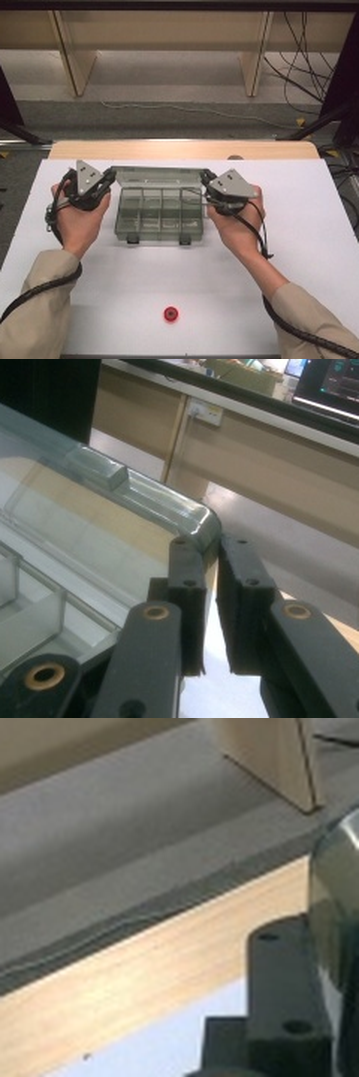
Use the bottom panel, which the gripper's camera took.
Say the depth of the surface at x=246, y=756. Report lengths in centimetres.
205.2 centimetres
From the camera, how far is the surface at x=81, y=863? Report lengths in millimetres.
1895 millimetres
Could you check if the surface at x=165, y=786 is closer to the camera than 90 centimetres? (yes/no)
no
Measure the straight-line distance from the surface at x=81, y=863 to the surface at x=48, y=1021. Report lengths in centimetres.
154.9 centimetres
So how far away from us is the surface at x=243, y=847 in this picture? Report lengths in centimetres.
174.2 centimetres
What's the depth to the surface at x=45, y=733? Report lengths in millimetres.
1506 millimetres
